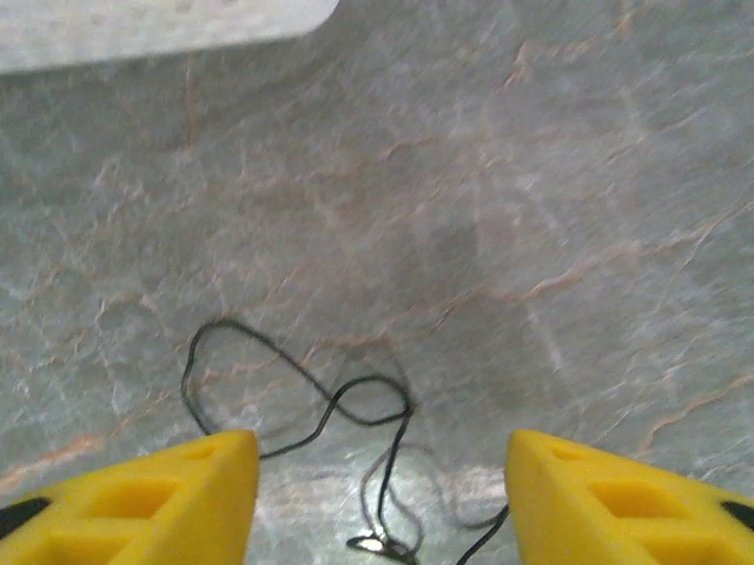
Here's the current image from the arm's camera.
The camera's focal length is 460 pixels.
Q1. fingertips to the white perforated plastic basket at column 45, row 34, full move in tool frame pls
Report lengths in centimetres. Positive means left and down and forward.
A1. [+10.9, -7.9, +9.9]

